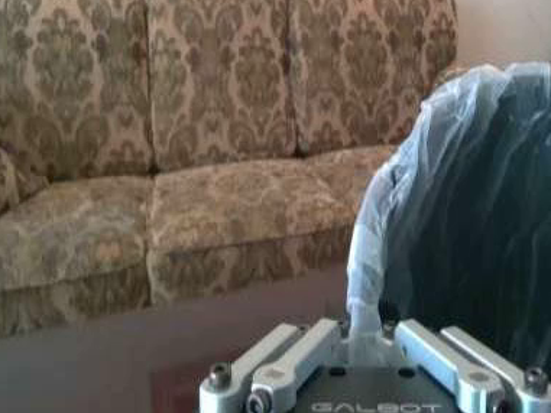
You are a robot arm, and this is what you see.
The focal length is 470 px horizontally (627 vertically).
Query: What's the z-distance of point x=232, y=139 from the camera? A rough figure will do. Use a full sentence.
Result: From where the picture was taken, point x=232, y=139 is about 178cm away.
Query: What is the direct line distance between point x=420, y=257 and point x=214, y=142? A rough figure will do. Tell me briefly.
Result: The distance separating point x=420, y=257 and point x=214, y=142 is roughly 155cm.
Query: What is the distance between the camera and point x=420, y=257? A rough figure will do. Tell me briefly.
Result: Measured from the camera, point x=420, y=257 is 26cm away.
